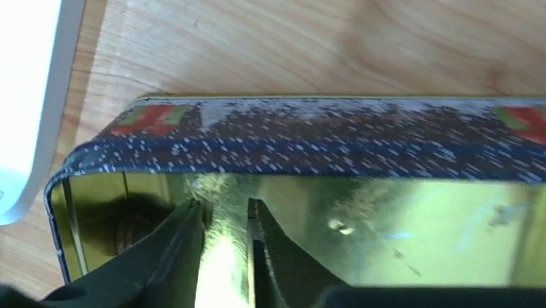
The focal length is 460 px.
Q1. depth from camera for the surface at (x=218, y=151)
Report lengths in inches. Leave out the unit.
A1. 4.4

Q2. I want to know how far the surface at (x=177, y=264) is from the surface at (x=196, y=102). Report lengths in inches. Leave out the unit.
A2. 2.5

Q3. Work out how far the surface at (x=458, y=269) is from the surface at (x=285, y=36). Report lengths in inches. Leave out the unit.
A3. 4.3

Q4. Which is closer to the camera if you compare the surface at (x=196, y=102) and the surface at (x=159, y=296)?
A4. surface at (x=159, y=296)

Q5. Tell me how far into the scene the surface at (x=177, y=264) sits, measured from the camera. Report lengths in inches. Leave out the unit.
A5. 3.8

Q6. How far is the surface at (x=159, y=296) located from the surface at (x=218, y=151) (inches)? Leave out the unit.
A6. 1.7

Q7. The surface at (x=376, y=238) or the surface at (x=285, y=36), farther from camera?
A7. surface at (x=376, y=238)

Q8. From the viewpoint of this shot, is the surface at (x=458, y=269) under 10 inches away? (yes/no)
A8. Yes

